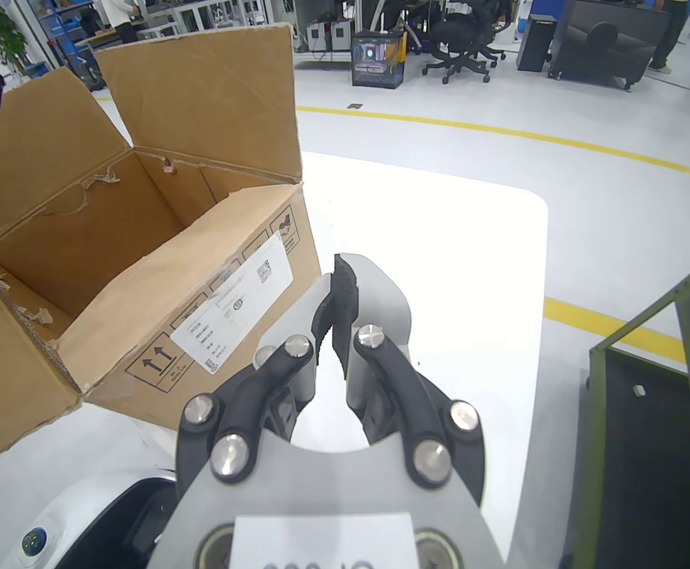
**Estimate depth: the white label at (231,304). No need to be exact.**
23 centimetres

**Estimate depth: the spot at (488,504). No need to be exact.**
23 centimetres

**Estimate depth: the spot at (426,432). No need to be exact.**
6 centimetres

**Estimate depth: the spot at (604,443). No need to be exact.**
63 centimetres

